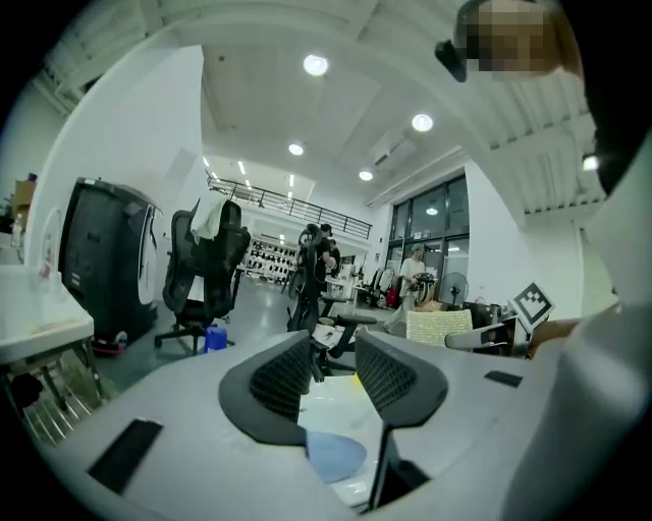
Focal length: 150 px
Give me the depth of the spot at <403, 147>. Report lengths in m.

That's 3.991m.

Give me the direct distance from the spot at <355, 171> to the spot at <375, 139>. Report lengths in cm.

It comes to 165.8cm.

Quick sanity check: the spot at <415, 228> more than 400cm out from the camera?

yes

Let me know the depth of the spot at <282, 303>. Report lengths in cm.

Estimated at 307.5cm.

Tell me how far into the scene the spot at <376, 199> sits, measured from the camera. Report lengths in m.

Close to 6.565m.

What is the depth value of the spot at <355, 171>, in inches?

It's roughly 222.3in from the lens.

